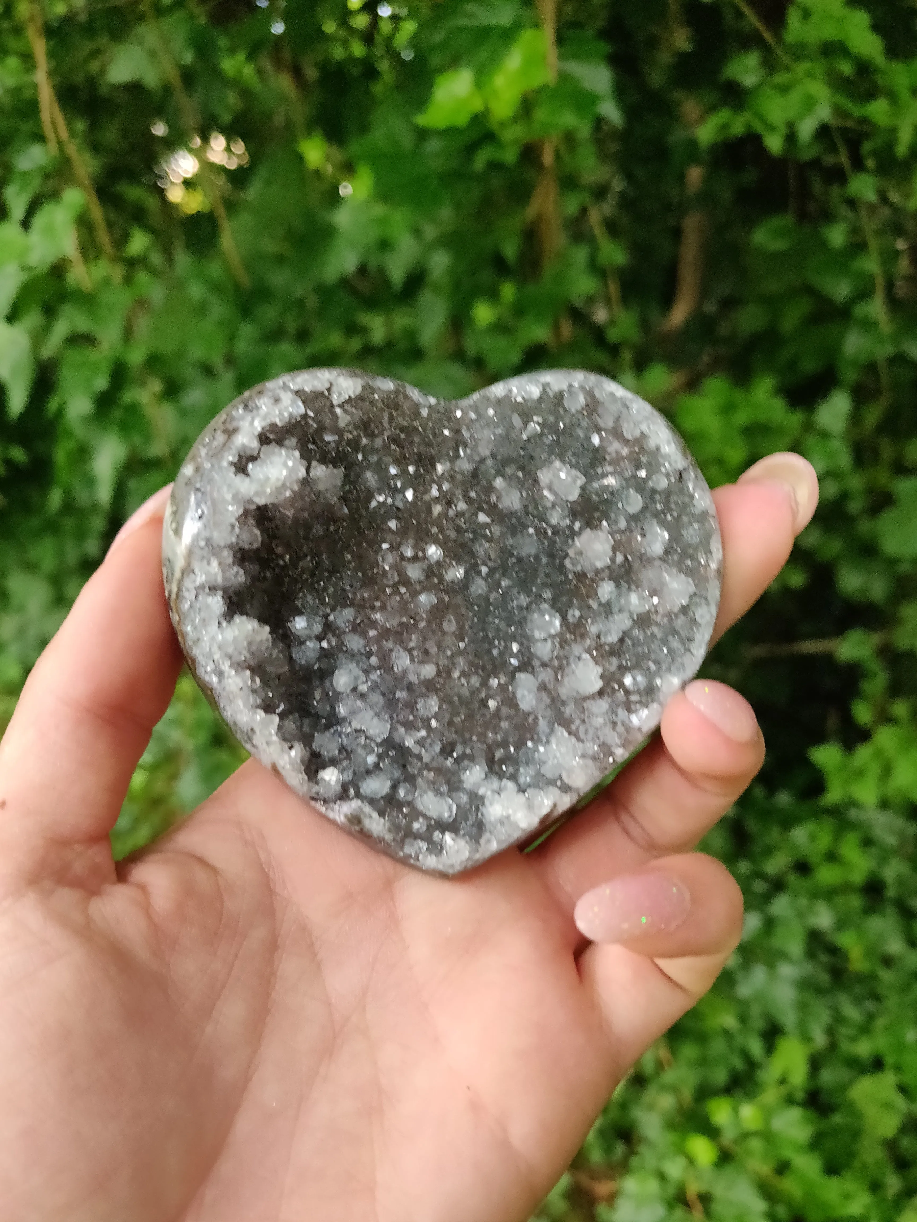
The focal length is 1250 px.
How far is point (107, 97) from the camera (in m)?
0.238
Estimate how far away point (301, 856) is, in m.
0.192
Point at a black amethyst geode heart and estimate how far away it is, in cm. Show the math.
Pixel: (443, 594)
Edges: (169, 584), (717, 604)
Apparent size = sqrt((717 - 169)^2 + (604 - 584)^2) = 548 px
True size ≈ 8.3 cm
Depth = focal length * true size / apparent size = 1250 * 8.3 / 548 = 18.9 cm
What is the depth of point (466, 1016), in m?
0.185
